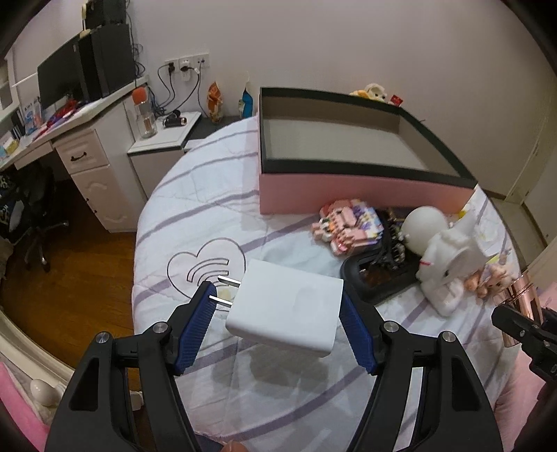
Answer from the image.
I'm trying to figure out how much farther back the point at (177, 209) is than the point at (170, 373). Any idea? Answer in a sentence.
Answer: From the viewpoint, the point at (177, 209) is farther than the point at (170, 373) by approximately 14.5 cm.
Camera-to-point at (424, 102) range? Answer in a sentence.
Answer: In this image, the depth of the point at (424, 102) is roughly 95.9 cm.
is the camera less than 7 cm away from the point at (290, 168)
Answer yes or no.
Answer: no
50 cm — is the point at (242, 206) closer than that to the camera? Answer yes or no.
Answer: yes
